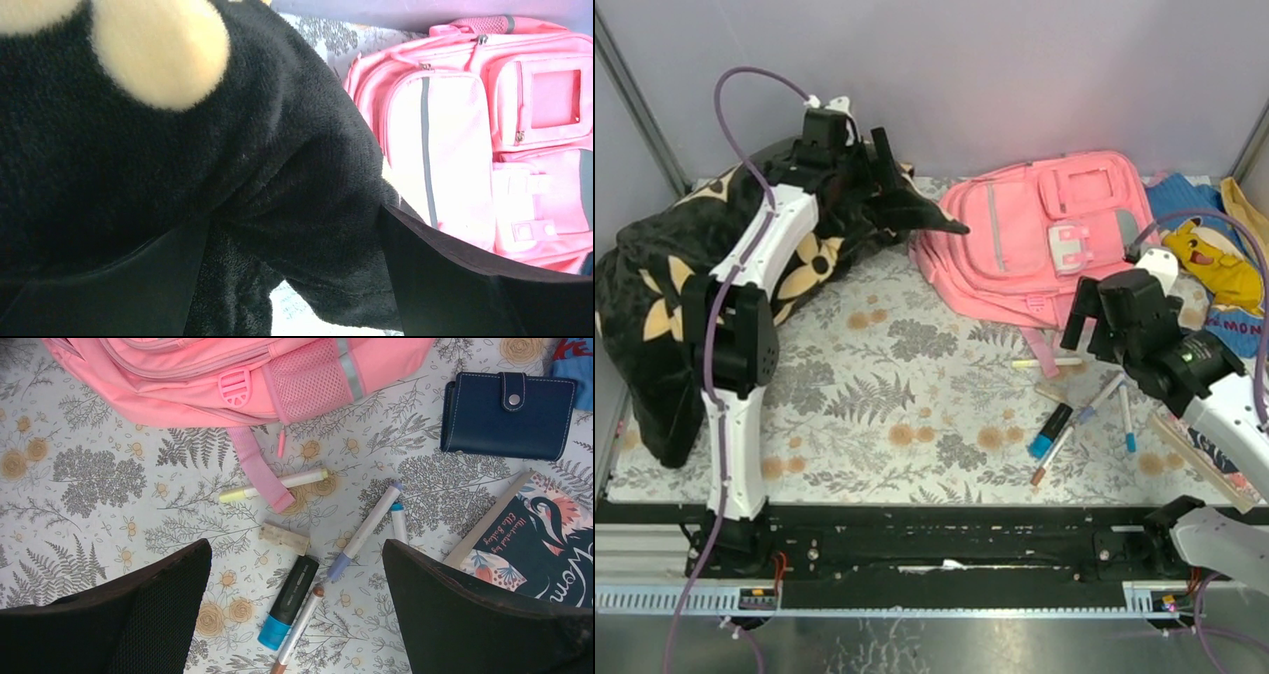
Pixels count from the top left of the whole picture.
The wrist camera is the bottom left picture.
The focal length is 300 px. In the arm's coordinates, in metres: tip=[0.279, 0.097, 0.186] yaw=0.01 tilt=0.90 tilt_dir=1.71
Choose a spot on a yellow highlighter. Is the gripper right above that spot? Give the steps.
Yellow highlighter: pixel (302, 478)
Spot straight below the gripper: (326, 527)
Offset right in the picture ≈ -0.024 m
Offset up in the picture ≈ 0.053 m
Picture right, in the arm's axes = (cos(yaw), sin(yaw)) = (cos(0.01), sin(0.01)) = (1.000, 0.010)
Picture up, in the arm's axes = (-sin(yaw), cos(yaw)) = (-0.010, 1.000)
Move = offset right * picture right + offset up * picture up = -0.024 * (1.000, 0.010) + 0.053 * (-0.010, 1.000) = (-0.025, 0.053) m
Target = tip + move = (0.279, 0.097) + (-0.025, 0.053) = (0.254, 0.150) m
Length of the move = sqrt((-0.025)^2 + 0.053^2) = 0.059 m
Lined up (within 0.02 m)? 0.059 >= 0.02, so no
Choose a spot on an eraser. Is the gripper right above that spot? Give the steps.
Eraser: pixel (286, 536)
Spot straight below the gripper: (326, 527)
Offset right in the picture ≈ -0.043 m
Offset up in the picture ≈ -0.009 m
Picture right, in the arm's axes = (cos(yaw), sin(yaw)) = (cos(0.01), sin(0.01)) = (1.000, 0.010)
Picture up, in the arm's axes = (-sin(yaw), cos(yaw)) = (-0.010, 1.000)
Move = offset right * picture right + offset up * picture up = -0.043 * (1.000, 0.010) + (-0.009) * (-0.010, 1.000) = (-0.043, -0.009) m
Target = tip + move = (0.279, 0.097) + (-0.043, -0.009) = (0.236, 0.088) m
Length of the move = sqrt((-0.043)^2 + (-0.009)^2) = 0.044 m
Lined up (within 0.02 m)? 0.044 >= 0.02, so no
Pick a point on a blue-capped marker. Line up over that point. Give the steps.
Blue-capped marker: pixel (288, 607)
Spot straight below the gripper: (326, 527)
Offset right in the picture ≈ -0.041 m
Offset up in the picture ≈ -0.084 m
Picture right, in the arm's axes = (cos(yaw), sin(yaw)) = (cos(0.01), sin(0.01)) = (1.000, 0.010)
Picture up, in the arm's axes = (-sin(yaw), cos(yaw)) = (-0.010, 1.000)
Move = offset right * picture right + offset up * picture up = -0.041 * (1.000, 0.010) + (-0.084) * (-0.010, 1.000) = (-0.040, -0.084) m
Target = tip + move = (0.279, 0.097) + (-0.040, -0.084) = (0.239, 0.013) m
Length of the move = sqrt((-0.040)^2 + (-0.084)^2) = 0.093 m
Lined up before moving (within 0.02 m)? 0.093 >= 0.02, so no
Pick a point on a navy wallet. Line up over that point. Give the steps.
Navy wallet: pixel (507, 415)
Spot straight below the gripper: (326, 527)
Offset right in the picture ≈ 0.173 m
Offset up in the picture ≈ 0.110 m
Picture right, in the arm's axes = (cos(yaw), sin(yaw)) = (cos(0.01), sin(0.01)) = (1.000, 0.010)
Picture up, in the arm's axes = (-sin(yaw), cos(yaw)) = (-0.010, 1.000)
Move = offset right * picture right + offset up * picture up = 0.173 * (1.000, 0.010) + 0.110 * (-0.010, 1.000) = (0.172, 0.112) m
Target = tip + move = (0.279, 0.097) + (0.172, 0.112) = (0.451, 0.209) m
Length of the move = sqrt(0.172^2 + 0.112^2) = 0.205 m
Lined up before moving (within 0.02 m)? 0.205 >= 0.02, so no
